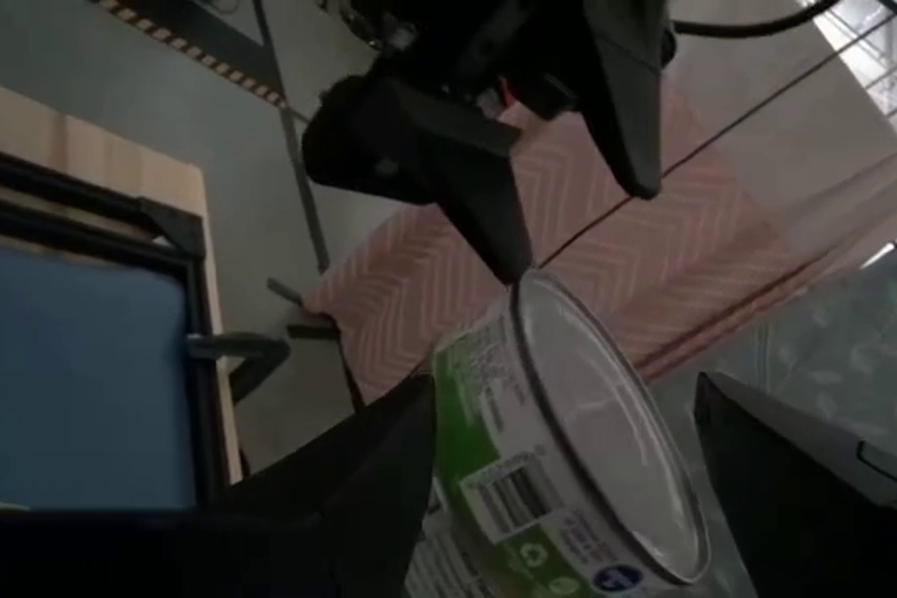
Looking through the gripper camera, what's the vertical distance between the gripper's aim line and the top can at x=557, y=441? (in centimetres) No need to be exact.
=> Estimate: 1 cm down.
